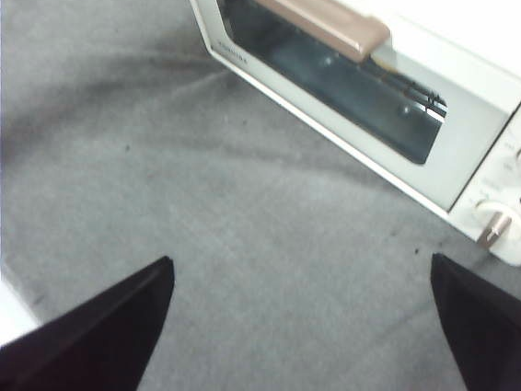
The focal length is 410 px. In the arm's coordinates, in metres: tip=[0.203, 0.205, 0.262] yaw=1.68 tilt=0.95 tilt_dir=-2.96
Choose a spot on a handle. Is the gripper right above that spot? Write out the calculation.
Handle: pixel (351, 32)
Spot straight below the gripper: (331, 373)
Offset right in the image ≈ 0.023 m
Offset up in the image ≈ 0.150 m
Image right, in the arm's axes = (cos(yaw), sin(yaw)) = (cos(1.68), sin(1.68)) = (-0.109, 0.994)
Image up, in the arm's axes = (-sin(yaw), cos(yaw)) = (-0.994, -0.109)
Move = offset right · image right + offset up · image up = 0.023 · (-0.109, 0.994) + 0.150 · (-0.994, -0.109) = (-0.152, 0.007) m
Goal = tip + move = (0.203, 0.205) + (-0.152, 0.007) = (0.051, 0.212) m
Distance to move = √((-0.152)² + 0.007²) = 0.152 m
Lined up (within 0.02 m)? 0.152 ≥ 0.02, so no
